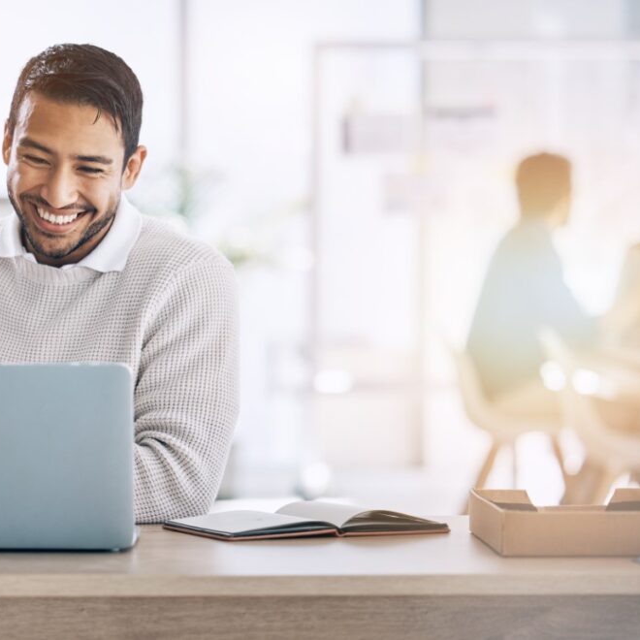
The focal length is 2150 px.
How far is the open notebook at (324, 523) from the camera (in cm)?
260.7
